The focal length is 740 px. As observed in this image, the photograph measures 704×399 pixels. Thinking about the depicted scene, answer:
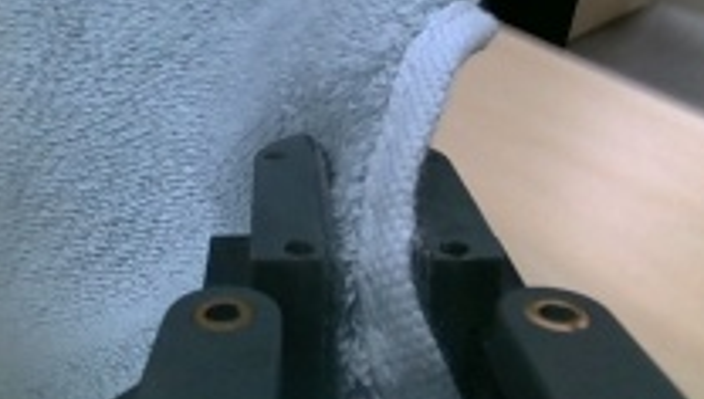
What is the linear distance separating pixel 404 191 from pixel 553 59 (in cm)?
54.7

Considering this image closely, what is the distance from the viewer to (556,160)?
0.501 meters

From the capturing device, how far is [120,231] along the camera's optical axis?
0.163 meters

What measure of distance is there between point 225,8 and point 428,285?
107 millimetres

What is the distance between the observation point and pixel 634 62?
189.8cm

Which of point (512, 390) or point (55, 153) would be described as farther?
point (55, 153)

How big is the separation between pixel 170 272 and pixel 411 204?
7.8 centimetres

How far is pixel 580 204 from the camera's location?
0.464 metres

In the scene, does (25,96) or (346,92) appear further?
(25,96)

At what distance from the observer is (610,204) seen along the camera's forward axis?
0.463 m

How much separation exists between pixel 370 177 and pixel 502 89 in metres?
0.492

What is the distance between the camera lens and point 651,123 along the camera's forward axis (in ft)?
1.739

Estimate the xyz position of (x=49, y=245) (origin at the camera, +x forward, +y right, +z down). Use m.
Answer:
(0.164, -0.070, 0.011)

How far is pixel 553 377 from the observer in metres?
0.066

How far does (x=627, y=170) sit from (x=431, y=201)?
422 mm

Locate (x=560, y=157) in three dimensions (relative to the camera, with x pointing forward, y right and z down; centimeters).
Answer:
(50.3, 13.6, -2.9)

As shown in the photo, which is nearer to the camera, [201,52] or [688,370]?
[201,52]

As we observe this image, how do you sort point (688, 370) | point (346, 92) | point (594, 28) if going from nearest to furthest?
1. point (346, 92)
2. point (688, 370)
3. point (594, 28)

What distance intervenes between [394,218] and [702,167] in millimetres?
448

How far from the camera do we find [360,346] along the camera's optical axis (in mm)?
92

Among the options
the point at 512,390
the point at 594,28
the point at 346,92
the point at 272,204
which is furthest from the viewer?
the point at 594,28

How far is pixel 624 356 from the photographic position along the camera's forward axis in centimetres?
6.9

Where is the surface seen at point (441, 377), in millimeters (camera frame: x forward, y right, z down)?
(89, 10, 21)
